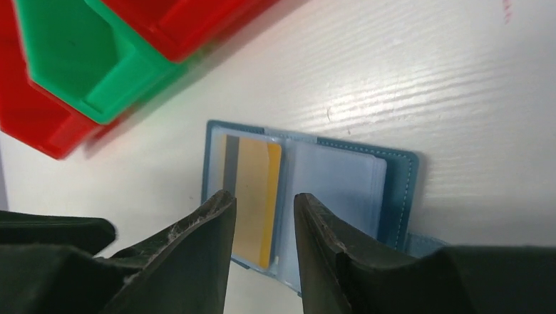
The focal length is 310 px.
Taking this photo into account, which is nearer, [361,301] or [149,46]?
[361,301]

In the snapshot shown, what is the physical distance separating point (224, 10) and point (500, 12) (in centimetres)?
14.1

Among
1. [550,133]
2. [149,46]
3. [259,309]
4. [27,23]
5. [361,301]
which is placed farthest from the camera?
[27,23]

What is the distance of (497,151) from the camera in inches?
5.52

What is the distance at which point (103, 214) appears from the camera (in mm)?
361

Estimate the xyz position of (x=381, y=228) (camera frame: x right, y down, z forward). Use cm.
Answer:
(5.7, 3.9, 17.1)

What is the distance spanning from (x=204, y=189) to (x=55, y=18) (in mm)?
207

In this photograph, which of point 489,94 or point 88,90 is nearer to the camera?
point 489,94

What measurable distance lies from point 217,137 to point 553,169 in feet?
0.645

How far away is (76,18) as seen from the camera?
0.284 metres

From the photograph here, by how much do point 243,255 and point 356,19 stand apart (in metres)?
0.173

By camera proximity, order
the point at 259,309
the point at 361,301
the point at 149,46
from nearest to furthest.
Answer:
the point at 361,301 < the point at 149,46 < the point at 259,309

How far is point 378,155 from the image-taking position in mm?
170

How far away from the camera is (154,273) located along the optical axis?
0.048 metres

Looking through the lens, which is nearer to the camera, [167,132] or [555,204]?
[555,204]

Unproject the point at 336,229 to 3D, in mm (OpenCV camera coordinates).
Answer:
(18, 22, 93)

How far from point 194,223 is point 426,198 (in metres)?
0.120

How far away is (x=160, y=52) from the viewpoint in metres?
0.210

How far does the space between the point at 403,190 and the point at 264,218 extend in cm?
9.3

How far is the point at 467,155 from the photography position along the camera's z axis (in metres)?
0.147

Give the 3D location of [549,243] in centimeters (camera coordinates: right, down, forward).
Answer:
(11.5, 3.7, 13.2)

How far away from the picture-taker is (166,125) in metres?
0.276

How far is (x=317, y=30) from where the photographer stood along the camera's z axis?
7.31 inches
